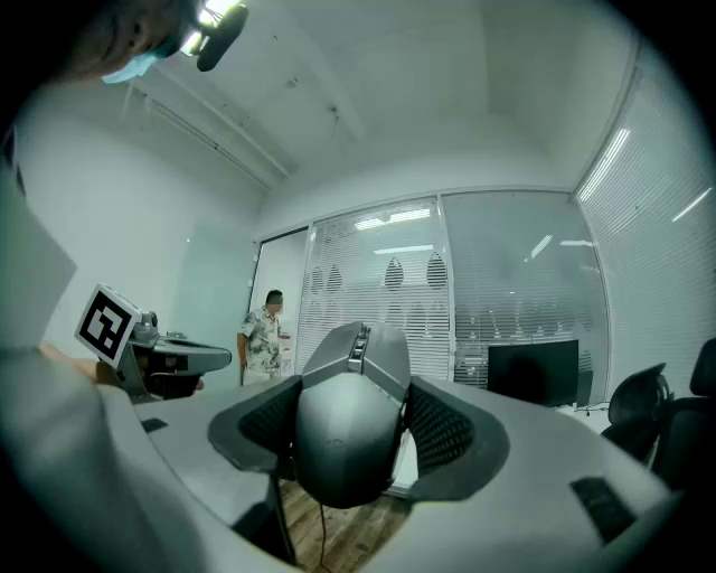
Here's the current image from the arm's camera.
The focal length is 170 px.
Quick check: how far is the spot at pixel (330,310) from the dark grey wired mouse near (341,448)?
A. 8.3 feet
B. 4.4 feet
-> B. 4.4 feet
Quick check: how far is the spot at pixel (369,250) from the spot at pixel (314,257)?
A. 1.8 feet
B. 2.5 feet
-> A. 1.8 feet
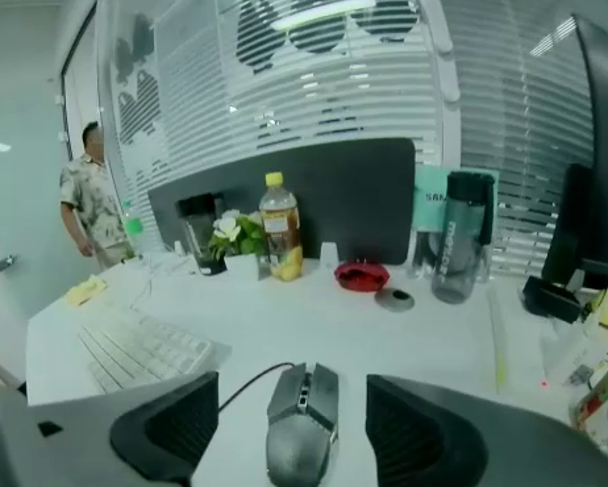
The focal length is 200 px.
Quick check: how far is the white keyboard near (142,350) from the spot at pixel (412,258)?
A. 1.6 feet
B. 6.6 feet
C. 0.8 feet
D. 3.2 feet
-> A. 1.6 feet
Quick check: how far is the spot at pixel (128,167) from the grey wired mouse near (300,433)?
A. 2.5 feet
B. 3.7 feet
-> B. 3.7 feet
